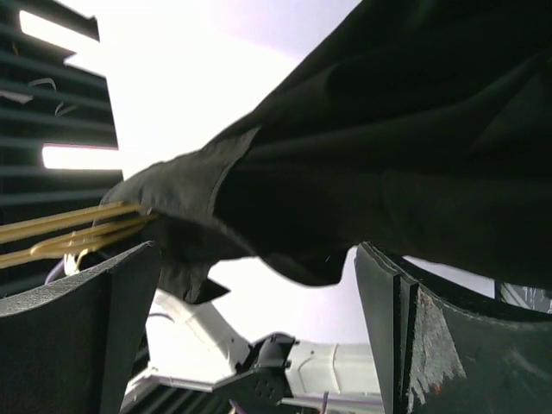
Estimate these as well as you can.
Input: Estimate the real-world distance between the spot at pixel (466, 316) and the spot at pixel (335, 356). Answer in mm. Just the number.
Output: 452
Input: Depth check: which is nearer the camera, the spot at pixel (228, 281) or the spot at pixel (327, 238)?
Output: spot at pixel (327, 238)
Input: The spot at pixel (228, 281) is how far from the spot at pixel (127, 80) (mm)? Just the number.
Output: 636
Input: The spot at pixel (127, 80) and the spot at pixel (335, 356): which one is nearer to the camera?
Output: spot at pixel (335, 356)
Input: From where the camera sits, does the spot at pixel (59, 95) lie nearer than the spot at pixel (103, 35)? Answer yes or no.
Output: no
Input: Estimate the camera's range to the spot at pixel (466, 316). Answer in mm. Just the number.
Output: 65
